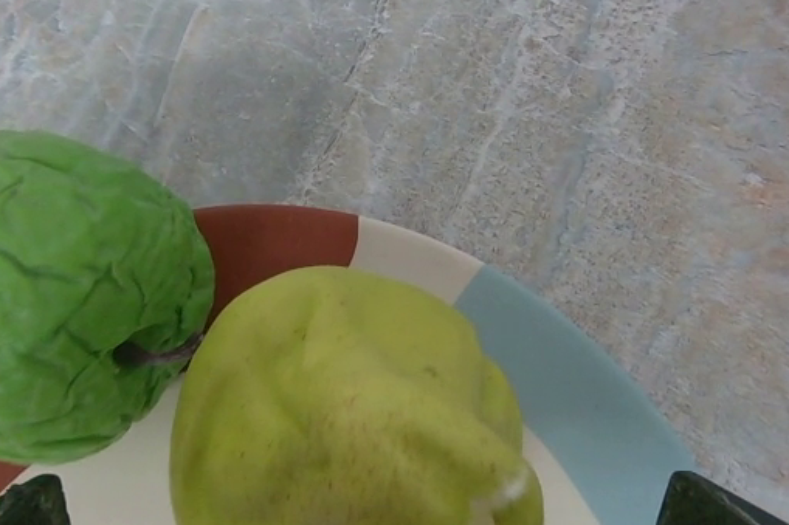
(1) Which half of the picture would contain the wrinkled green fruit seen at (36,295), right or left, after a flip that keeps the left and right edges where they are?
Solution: left
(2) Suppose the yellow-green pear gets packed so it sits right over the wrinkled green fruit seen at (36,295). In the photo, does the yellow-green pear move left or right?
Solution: left
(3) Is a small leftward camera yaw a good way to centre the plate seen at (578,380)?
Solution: no
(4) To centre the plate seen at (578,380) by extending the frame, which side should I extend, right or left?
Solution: right
